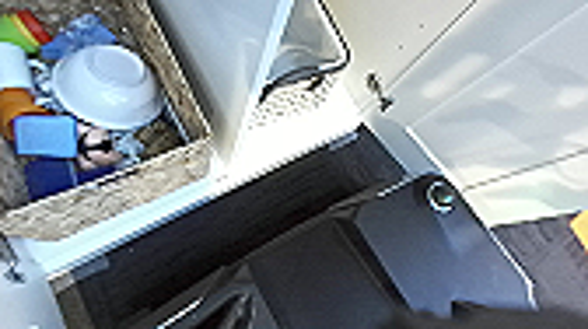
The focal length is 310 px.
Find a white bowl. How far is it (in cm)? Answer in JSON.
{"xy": [110, 82], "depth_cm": 53.9}
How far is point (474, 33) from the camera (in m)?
0.523
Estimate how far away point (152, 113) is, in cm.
59.5
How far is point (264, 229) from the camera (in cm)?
76.5
